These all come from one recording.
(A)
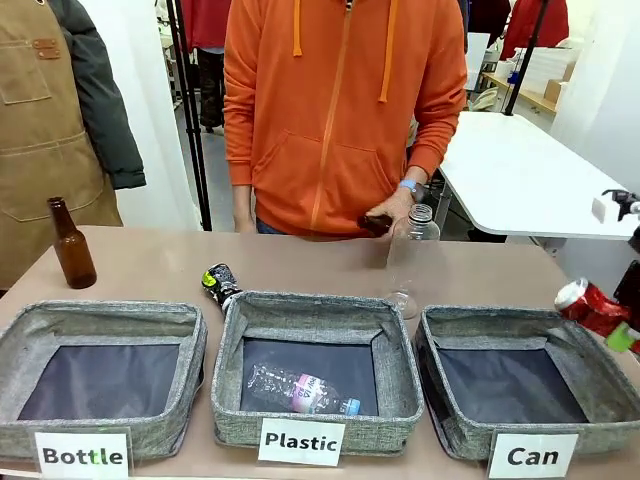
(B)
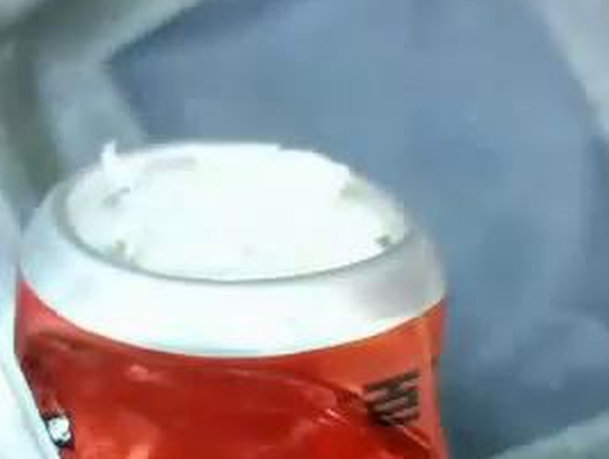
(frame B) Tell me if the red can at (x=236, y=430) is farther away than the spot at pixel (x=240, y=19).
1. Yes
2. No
2. No
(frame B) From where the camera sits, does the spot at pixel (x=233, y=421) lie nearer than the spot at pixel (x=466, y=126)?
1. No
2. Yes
2. Yes
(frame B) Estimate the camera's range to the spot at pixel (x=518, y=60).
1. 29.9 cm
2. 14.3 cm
1. 29.9 cm
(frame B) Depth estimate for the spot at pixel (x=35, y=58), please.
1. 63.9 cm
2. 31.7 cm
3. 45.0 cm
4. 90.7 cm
2. 31.7 cm
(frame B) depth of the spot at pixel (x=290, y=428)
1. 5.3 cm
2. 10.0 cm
2. 10.0 cm
